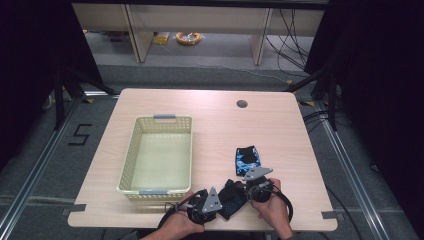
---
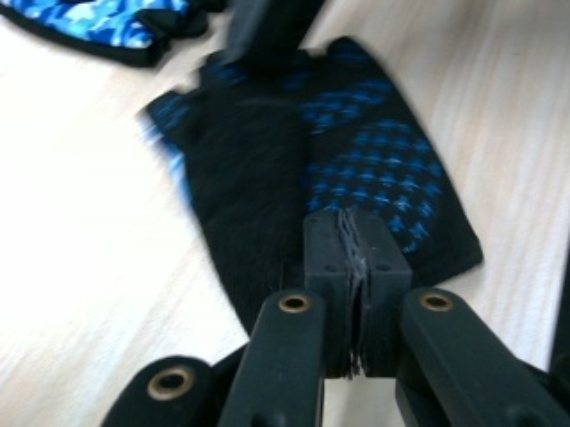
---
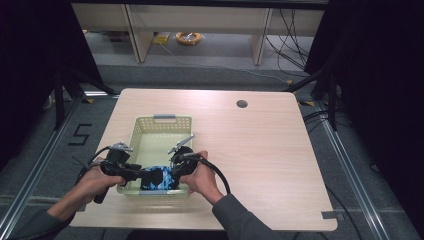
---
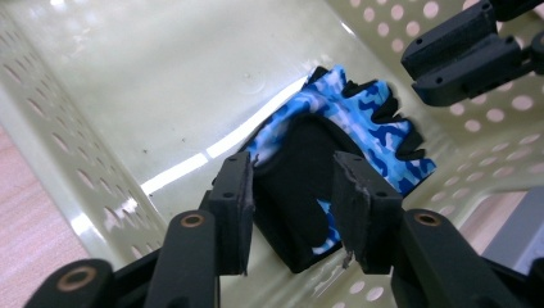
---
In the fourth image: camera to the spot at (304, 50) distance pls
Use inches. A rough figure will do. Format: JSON {"result_in": 8}
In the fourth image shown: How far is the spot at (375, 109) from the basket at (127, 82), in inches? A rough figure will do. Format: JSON {"result_in": 6}
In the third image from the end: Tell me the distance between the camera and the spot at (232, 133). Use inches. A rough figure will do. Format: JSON {"result_in": 4}
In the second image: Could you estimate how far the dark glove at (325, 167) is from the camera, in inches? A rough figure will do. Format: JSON {"result_in": 4}
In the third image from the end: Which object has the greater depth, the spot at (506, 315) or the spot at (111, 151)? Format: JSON {"result": "spot at (111, 151)"}
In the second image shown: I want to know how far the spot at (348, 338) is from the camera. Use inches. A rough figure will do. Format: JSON {"result_in": 3}
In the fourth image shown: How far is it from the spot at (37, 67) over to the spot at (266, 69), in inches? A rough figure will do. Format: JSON {"result_in": 5}
